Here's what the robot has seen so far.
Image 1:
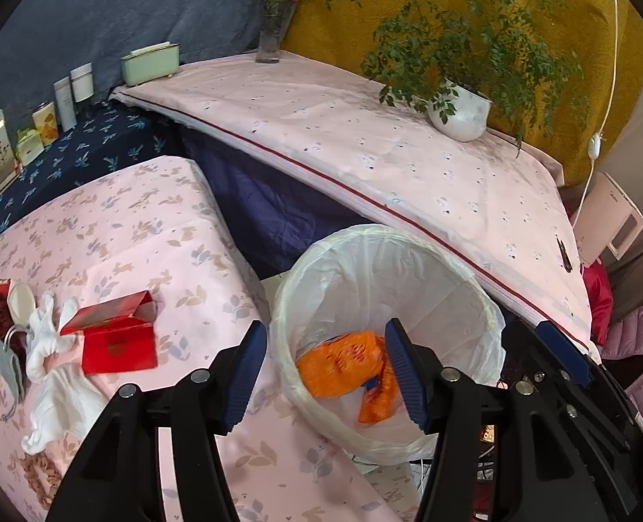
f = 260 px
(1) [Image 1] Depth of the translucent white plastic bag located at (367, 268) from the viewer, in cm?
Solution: roughly 35.2 centimetres
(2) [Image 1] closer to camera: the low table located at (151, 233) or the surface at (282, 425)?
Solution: the surface at (282, 425)
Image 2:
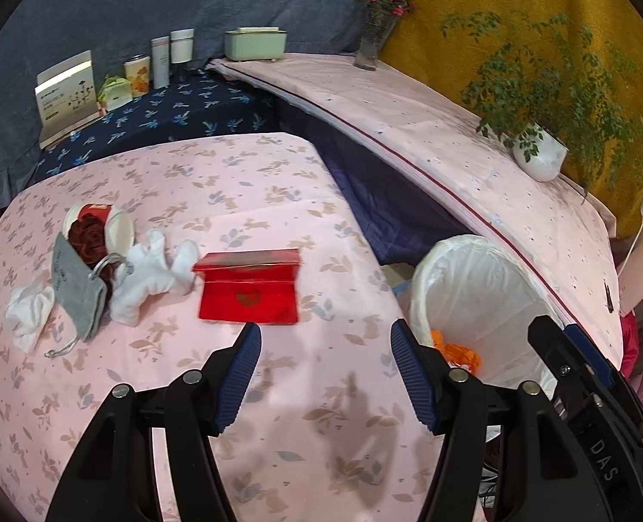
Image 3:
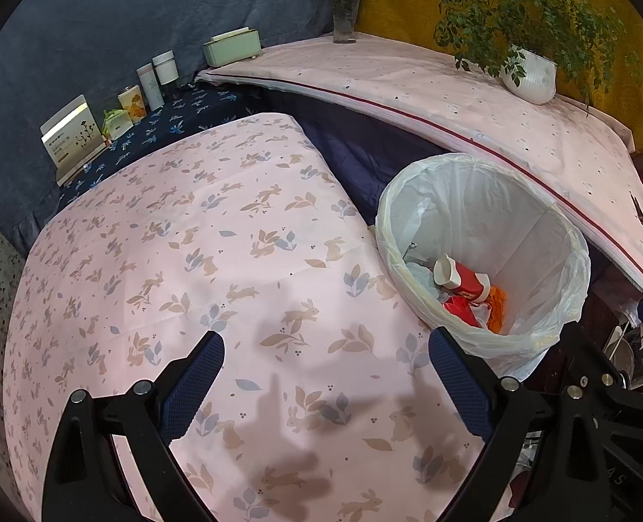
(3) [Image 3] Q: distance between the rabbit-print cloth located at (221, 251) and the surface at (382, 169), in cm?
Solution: roughly 54.2 centimetres
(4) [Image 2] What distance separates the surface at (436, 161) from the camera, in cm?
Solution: roughly 38.0 centimetres
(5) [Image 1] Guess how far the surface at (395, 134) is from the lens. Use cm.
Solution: roughly 47.6 centimetres
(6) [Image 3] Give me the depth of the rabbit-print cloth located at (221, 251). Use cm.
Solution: roughly 25.1 centimetres
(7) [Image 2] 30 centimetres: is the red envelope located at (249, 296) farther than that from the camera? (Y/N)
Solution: N
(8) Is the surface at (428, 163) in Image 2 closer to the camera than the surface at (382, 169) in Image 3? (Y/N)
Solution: Y
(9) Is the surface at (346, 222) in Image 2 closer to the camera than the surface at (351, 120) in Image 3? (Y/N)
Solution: Y
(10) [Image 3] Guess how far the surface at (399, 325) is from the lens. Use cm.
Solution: roughly 19.0 centimetres
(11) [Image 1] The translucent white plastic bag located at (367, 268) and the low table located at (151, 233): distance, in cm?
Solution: roughly 28.0 centimetres
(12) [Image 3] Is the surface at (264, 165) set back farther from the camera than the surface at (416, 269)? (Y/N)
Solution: N
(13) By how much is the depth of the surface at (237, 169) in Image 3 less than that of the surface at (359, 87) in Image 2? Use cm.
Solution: 29.2 centimetres
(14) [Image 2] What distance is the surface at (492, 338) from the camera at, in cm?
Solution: roughly 37.2 centimetres
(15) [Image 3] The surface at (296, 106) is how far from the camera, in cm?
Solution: roughly 70.1 centimetres
